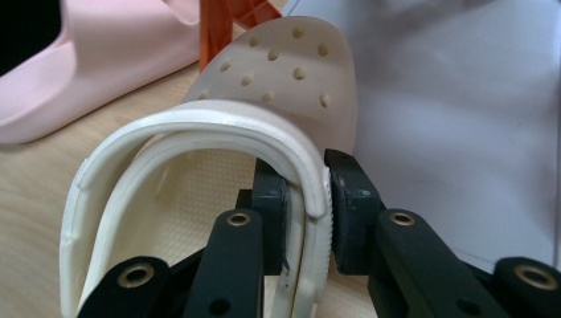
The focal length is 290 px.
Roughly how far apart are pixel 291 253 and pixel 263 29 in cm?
13.5

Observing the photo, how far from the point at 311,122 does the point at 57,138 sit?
10.02 inches

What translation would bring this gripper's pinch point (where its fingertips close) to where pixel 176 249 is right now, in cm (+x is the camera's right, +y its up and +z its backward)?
(-5.9, -3.7, -2.6)

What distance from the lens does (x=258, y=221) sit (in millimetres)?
71

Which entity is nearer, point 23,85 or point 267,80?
point 267,80

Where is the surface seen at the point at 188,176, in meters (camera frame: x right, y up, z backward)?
(-0.048, -0.010, -0.151)

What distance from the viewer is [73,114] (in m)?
0.263

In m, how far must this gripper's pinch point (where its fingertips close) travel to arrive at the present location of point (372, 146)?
0.102

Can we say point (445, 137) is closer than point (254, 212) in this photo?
No

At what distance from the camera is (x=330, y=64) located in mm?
161

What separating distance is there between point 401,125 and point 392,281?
6.15 inches

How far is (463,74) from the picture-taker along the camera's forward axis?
214 mm

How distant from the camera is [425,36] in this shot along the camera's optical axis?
9.50 inches

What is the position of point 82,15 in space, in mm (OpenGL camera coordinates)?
(-154, 112, -222)

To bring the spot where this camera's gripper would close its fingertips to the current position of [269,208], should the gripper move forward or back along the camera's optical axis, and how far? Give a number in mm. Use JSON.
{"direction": "back", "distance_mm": 35}

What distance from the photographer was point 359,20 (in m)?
0.265

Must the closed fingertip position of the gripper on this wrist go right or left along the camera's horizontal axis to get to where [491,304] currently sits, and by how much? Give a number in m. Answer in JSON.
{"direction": "right", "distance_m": 0.025}

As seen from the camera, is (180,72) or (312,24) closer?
(312,24)

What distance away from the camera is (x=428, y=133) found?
0.194m

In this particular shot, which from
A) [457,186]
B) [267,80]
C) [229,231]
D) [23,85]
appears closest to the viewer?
[229,231]

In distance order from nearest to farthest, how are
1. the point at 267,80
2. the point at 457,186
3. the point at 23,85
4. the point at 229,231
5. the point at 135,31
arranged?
the point at 229,231
the point at 267,80
the point at 457,186
the point at 135,31
the point at 23,85

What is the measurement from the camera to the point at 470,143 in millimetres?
185

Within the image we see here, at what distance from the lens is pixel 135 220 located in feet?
0.388

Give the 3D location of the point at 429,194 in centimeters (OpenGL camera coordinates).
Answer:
(9.0, -2.1, -17.3)

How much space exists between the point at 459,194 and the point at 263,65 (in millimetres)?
137

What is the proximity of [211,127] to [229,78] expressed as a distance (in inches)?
3.39
